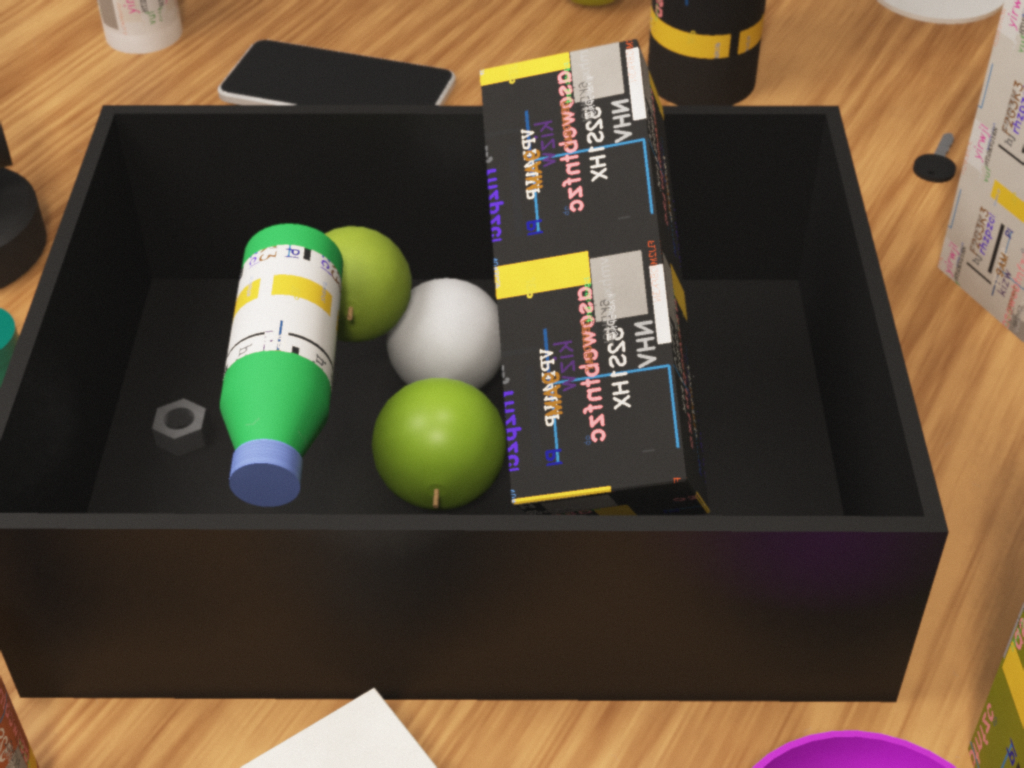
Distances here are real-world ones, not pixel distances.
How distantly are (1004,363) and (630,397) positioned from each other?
316mm

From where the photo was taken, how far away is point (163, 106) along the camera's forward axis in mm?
814

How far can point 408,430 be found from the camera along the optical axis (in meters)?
0.718

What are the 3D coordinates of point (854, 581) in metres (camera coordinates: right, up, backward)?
(0.142, -0.082, -0.619)

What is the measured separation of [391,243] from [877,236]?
327 mm

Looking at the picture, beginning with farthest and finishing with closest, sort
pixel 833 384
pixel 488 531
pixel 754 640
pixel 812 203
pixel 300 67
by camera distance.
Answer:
pixel 300 67 > pixel 812 203 > pixel 833 384 > pixel 754 640 > pixel 488 531

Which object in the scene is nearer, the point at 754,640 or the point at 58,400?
the point at 754,640

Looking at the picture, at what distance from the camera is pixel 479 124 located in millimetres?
812

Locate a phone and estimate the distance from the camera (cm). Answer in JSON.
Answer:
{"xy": [330, 78], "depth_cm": 103.5}

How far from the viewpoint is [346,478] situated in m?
0.776

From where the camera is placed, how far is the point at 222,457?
30.99 inches

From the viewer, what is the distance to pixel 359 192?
845 mm

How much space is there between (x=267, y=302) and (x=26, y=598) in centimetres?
16.5

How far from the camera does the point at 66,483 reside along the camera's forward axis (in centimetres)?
72.7

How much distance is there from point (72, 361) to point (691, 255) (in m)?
0.356

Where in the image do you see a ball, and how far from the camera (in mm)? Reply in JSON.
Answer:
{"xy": [447, 335], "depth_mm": 771}

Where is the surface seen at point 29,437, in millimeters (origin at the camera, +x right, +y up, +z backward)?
(-217, -24, -673)

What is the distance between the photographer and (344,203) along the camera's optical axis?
85.0cm

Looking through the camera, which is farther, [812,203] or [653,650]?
[812,203]
